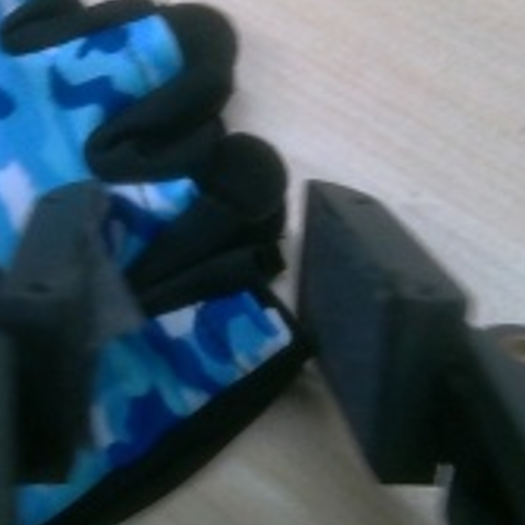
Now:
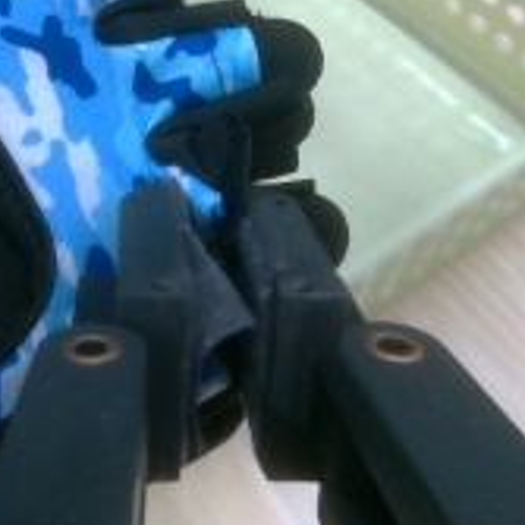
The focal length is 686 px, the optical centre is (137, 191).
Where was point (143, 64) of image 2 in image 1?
moved
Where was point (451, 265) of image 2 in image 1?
out of view
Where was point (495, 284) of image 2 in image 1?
out of view
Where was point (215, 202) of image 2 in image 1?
moved
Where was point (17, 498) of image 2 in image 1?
on the gripper
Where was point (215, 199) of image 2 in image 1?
moved
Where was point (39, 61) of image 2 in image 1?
moved
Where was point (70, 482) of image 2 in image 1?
on the gripper
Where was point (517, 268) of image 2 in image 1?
out of view
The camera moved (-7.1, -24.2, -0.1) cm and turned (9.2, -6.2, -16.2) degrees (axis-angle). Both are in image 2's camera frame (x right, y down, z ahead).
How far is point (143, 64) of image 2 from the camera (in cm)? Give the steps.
Same point in image 1: it moved, so can't triangulate
Depth by eye ≈ 9.6 cm
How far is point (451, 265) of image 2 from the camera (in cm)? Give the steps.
Same point in image 1: out of view, so can't triangulate
Depth by eye ≈ 26.7 cm
